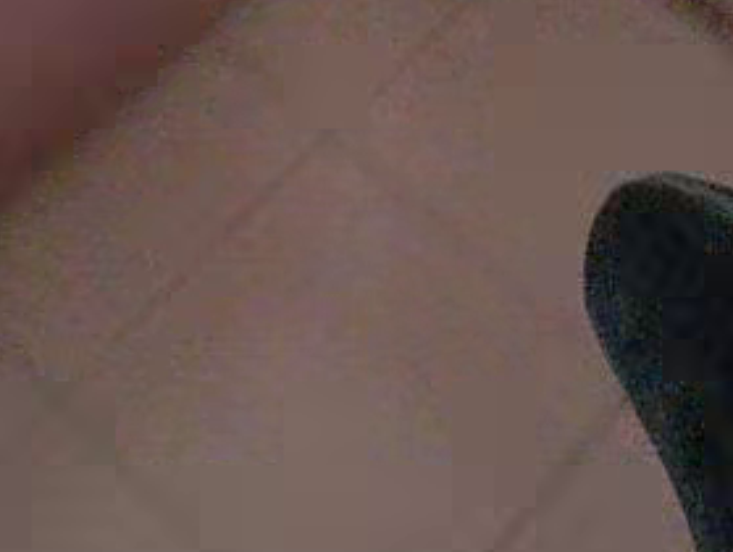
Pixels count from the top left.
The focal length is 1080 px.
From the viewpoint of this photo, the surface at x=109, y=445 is 810mm away.
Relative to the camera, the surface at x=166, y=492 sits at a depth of 805mm.
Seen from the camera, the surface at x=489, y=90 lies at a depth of 888mm.
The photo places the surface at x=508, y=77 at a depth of 893mm.
